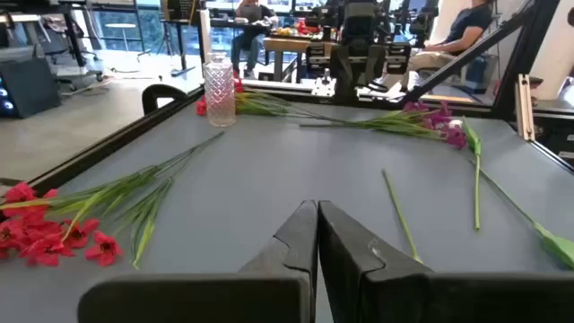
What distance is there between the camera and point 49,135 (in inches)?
97.18

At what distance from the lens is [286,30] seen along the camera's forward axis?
77.88 inches

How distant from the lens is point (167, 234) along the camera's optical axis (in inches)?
12.26

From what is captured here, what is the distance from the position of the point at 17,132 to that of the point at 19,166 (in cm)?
73.3

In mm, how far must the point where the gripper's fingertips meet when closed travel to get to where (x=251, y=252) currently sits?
203

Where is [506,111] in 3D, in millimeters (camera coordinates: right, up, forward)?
(503, 122, 668)

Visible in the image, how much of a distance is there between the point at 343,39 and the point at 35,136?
2.969 meters

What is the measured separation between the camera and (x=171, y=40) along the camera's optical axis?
14.029 feet

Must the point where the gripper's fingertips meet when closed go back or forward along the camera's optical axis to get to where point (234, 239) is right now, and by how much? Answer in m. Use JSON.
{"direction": "forward", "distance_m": 0.200}

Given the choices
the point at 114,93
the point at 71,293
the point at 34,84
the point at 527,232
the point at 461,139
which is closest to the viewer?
the point at 71,293

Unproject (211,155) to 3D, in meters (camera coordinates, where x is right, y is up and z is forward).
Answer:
(-0.127, 0.014, 0.470)

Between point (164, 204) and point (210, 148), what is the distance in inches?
6.21

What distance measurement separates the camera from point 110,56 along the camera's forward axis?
4.284 metres

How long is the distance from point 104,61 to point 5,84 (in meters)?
1.768

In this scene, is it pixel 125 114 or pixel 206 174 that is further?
pixel 125 114

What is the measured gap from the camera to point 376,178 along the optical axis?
1.399 ft

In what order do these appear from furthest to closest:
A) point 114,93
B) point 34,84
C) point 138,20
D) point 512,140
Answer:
point 138,20 > point 114,93 > point 34,84 > point 512,140

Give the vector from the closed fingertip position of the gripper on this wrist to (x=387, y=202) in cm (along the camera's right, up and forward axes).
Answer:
(11.7, -3.0, 26.6)

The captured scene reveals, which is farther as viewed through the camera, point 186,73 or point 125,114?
point 186,73

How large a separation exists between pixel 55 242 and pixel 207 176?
0.608 feet

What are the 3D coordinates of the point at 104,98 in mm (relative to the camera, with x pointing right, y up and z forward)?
(-2169, 773, 3368)

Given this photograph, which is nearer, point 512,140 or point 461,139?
point 461,139

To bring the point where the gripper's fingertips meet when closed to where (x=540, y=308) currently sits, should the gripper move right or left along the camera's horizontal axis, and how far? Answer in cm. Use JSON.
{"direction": "right", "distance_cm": 2.1}

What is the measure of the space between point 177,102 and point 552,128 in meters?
0.866

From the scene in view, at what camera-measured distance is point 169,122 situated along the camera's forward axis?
589 millimetres

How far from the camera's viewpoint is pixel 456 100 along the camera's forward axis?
0.754m

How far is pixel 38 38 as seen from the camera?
125.33 inches
